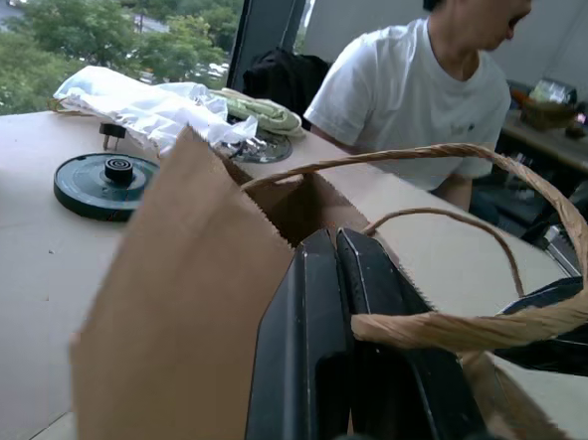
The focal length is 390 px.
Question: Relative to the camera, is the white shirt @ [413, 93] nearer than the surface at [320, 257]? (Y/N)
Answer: N

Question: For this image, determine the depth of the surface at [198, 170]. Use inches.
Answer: I'd say 6.4 inches.

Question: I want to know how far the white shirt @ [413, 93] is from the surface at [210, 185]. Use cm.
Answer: About 82.4 centimeters apart.

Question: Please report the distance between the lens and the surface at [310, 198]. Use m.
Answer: The surface at [310, 198] sits about 0.184 meters away.

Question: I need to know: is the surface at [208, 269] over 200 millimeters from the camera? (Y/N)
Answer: N

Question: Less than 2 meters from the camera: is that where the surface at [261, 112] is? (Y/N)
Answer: Y

